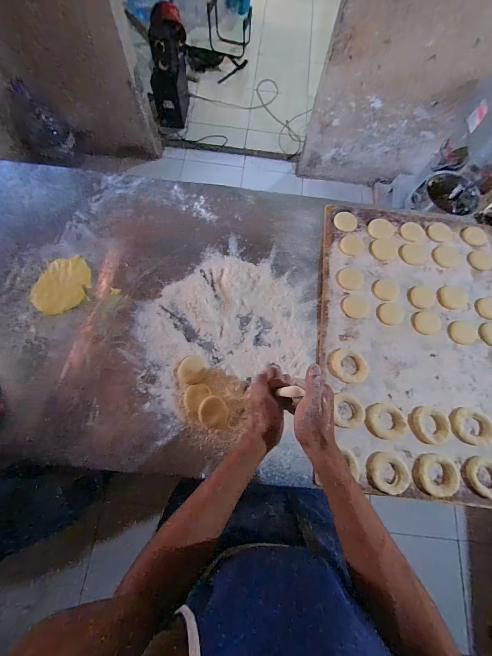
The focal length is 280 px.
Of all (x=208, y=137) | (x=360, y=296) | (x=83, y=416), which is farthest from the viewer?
(x=208, y=137)

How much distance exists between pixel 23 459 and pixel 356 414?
0.578 metres

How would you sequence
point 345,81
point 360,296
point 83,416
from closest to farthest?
point 83,416 → point 360,296 → point 345,81

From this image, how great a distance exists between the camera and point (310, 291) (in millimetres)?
608

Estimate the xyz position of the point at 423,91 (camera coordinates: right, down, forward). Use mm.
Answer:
(915, -1219, 1446)

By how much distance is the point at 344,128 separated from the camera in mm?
1594

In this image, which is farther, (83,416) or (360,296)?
(360,296)

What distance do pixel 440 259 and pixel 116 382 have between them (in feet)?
2.427

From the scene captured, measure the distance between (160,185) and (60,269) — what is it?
293mm

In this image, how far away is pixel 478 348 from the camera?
56.5 centimetres

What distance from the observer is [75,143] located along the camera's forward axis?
1.711 meters

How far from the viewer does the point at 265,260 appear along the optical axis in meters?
0.629

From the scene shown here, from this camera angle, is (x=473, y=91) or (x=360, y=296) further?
(x=473, y=91)

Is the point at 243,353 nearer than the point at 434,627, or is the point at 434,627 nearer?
the point at 434,627

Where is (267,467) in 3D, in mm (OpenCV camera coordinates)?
(37, 246, 493)

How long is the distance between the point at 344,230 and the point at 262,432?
493 mm

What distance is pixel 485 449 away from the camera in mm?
499

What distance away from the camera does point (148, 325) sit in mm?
557

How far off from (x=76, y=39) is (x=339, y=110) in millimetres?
1404

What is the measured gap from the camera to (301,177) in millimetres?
1862

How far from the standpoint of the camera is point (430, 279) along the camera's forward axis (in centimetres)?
61.6

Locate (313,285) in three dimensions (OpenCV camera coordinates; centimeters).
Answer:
(14.7, -9.3, 61.3)

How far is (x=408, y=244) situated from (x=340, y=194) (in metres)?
1.505
